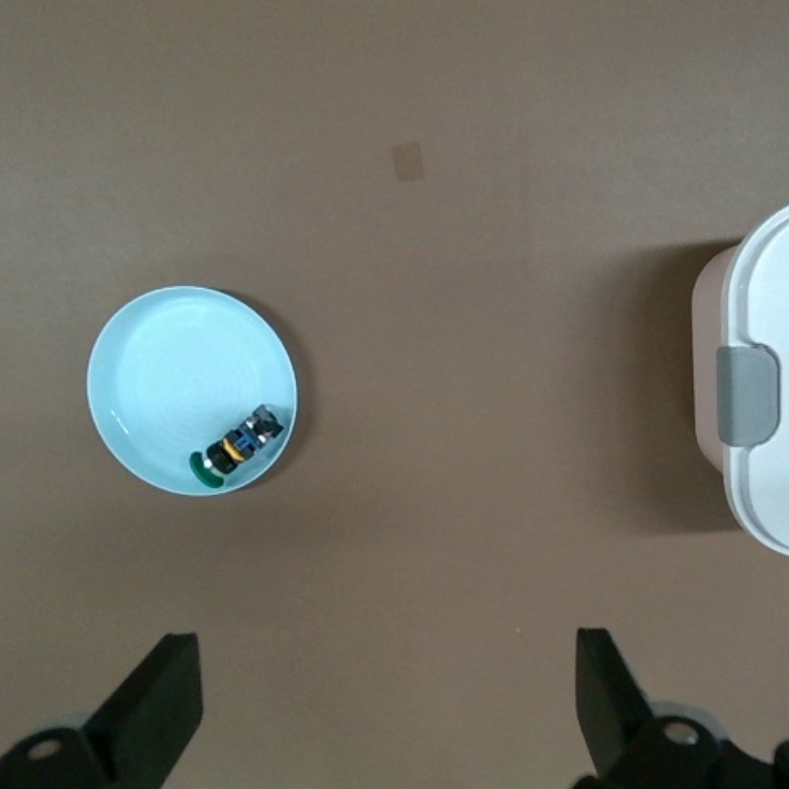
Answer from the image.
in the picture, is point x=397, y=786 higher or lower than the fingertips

lower

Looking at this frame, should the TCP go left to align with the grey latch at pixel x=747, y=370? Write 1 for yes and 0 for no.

0

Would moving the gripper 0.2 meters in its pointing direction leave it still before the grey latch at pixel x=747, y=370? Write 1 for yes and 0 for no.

1

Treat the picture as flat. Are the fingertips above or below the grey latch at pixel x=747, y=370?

below

